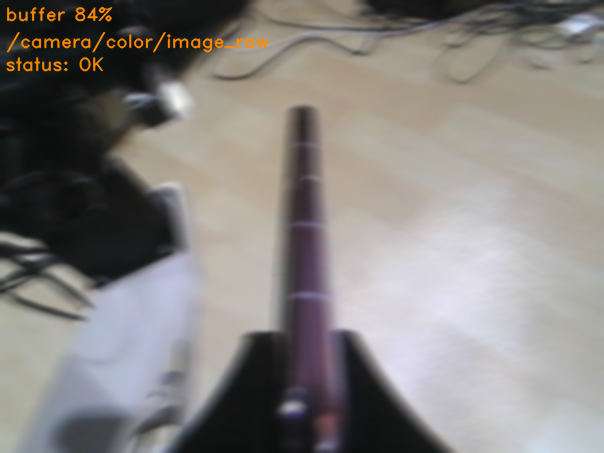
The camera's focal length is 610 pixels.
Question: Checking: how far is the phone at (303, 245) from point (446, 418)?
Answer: ~1116 millimeters

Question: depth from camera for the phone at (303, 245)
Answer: ~129 millimeters

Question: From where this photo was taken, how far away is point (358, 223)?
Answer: ~1440 millimeters

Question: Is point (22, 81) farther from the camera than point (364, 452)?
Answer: Yes

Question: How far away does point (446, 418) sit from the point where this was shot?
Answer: ~1152 millimeters

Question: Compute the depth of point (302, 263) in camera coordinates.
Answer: ~124 millimeters

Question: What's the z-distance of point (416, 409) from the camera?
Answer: ~1179 millimeters

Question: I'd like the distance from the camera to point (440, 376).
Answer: ~1195 millimeters

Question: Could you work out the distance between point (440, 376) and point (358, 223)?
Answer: ~409 millimeters

